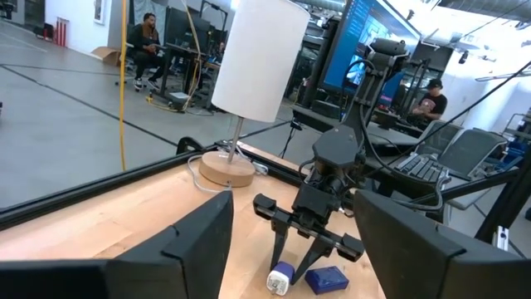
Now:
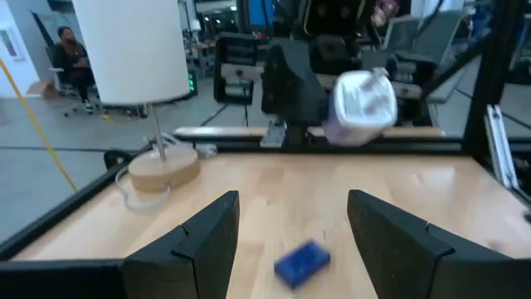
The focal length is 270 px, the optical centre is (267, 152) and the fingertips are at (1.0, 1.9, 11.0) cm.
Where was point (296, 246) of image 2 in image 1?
[323, 267]
